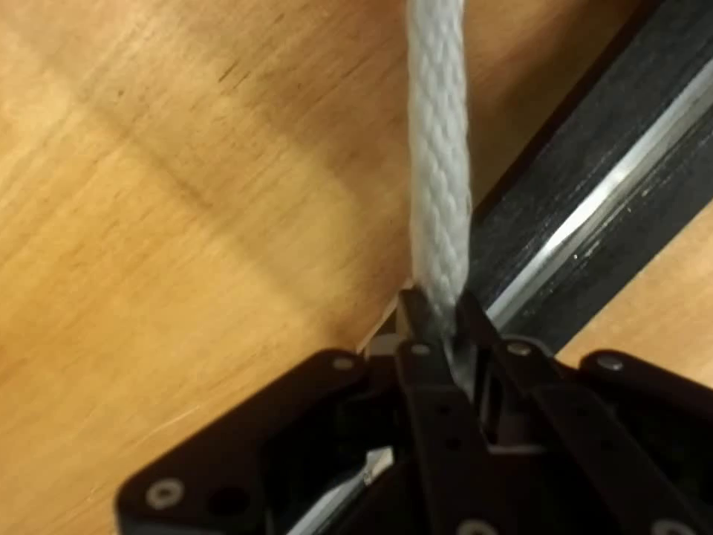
how about the spot at pixel (x=597, y=34), is it farther than 0.4 metres from the camera
Return a boolean.

False

how about the grooved bar at pixel (x=636, y=171), is it farther than 0.1 metres from the camera
Return a boolean.

True

how about the spot at pixel (x=160, y=231), is it farther than 0.1 metres from the camera
Return a boolean.

True

